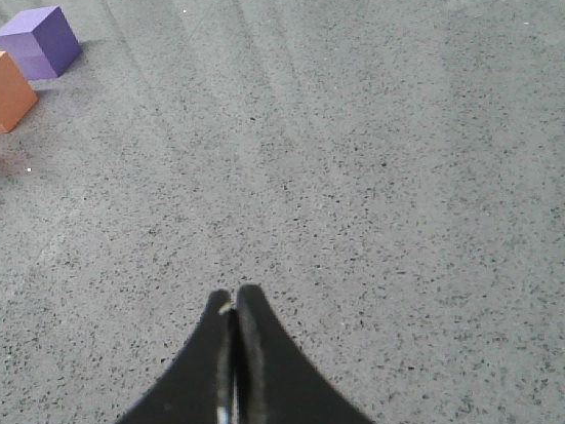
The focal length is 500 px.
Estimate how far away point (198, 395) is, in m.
0.072
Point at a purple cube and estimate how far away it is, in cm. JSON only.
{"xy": [39, 40], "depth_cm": 56.6}
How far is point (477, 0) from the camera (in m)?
0.463
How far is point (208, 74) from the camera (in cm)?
50.4
